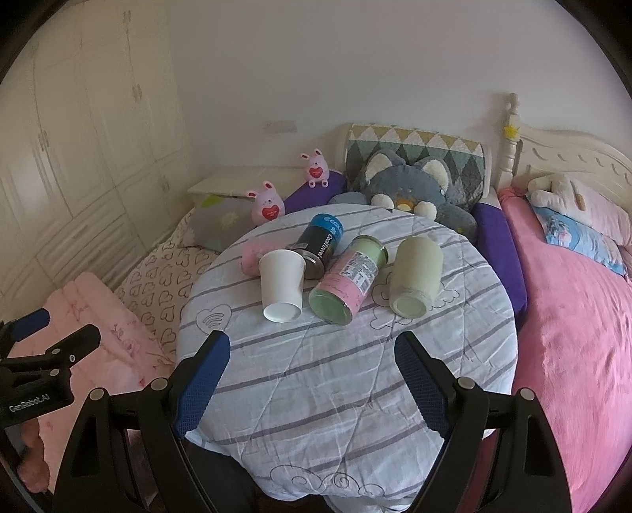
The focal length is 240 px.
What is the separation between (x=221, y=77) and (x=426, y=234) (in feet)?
5.549

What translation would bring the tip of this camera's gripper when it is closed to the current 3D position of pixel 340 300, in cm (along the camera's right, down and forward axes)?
(3.5, 0.1, 17.1)

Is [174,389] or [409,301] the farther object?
[409,301]

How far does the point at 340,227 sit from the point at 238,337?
0.852ft

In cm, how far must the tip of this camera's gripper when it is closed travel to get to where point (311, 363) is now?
18.6

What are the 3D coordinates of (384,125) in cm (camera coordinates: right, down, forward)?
(37.3, -74.0, 104.7)

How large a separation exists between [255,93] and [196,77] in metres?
0.594

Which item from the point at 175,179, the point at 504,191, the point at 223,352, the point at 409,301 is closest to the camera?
the point at 223,352

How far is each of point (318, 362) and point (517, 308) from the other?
58.1 cm

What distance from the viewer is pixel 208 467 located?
1.049 feet

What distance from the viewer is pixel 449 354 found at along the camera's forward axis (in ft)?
0.894

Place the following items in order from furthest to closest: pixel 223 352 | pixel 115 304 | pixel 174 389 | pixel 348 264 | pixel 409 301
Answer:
pixel 115 304
pixel 348 264
pixel 409 301
pixel 223 352
pixel 174 389

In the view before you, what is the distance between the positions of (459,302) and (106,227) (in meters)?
1.990

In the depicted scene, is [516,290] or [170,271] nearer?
[516,290]

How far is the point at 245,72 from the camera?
1133mm

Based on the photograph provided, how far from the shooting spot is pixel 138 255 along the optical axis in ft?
5.257

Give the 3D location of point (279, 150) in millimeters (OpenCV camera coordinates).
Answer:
(-214, -796, 1469)

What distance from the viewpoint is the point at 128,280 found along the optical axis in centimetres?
115.4

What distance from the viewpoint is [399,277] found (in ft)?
1.045

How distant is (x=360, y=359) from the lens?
0.958 ft

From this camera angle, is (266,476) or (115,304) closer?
(266,476)

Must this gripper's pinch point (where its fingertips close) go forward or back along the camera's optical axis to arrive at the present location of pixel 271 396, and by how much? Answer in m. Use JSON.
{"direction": "forward", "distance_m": 0.136}

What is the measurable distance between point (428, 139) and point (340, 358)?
41.97 inches

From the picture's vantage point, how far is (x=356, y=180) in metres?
1.071

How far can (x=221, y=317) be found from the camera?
0.361m

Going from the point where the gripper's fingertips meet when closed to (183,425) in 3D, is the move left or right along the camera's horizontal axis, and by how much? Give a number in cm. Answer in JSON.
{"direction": "left", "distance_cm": 4.3}

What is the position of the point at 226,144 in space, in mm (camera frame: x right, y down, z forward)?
(-649, -964, 1599)
